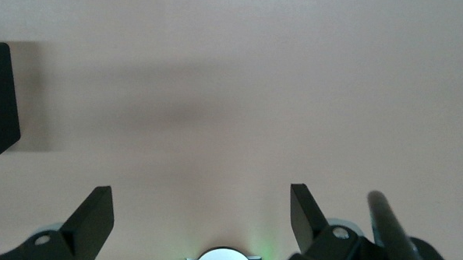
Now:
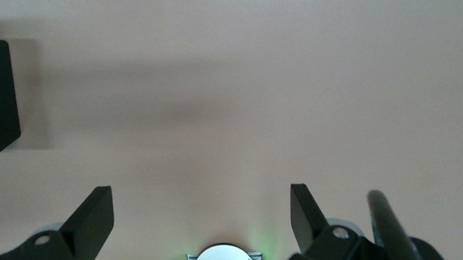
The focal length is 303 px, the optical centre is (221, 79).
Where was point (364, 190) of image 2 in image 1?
[364, 191]
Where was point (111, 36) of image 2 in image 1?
[112, 39]
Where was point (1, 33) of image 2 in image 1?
[2, 35]
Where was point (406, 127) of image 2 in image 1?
[406, 130]
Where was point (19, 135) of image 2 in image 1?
[18, 138]
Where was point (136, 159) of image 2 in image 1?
[136, 162]
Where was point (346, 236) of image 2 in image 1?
on the gripper
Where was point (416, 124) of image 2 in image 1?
[416, 127]
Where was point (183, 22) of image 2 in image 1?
[184, 26]
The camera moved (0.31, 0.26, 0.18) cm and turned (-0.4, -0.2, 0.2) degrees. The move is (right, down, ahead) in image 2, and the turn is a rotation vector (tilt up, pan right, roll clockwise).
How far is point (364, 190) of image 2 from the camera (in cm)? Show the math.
In image 1: (364, 191)
Lens distortion: small
Corrected for the turn = (364, 191) rotated by (0.4, 0.2, -0.2) degrees = (365, 188)
Shift in y = 188 - 190 = -2 px, too small to triangulate
Depth ≈ 68.9 cm
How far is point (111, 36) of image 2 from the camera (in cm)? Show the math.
In image 1: (112, 39)
Lens distortion: small
Corrected for the turn = (112, 39) rotated by (0.4, 0.2, -0.2) degrees = (113, 37)
Shift in x = 113 - 111 = 2 px, too small to triangulate
Depth ≈ 62.9 cm
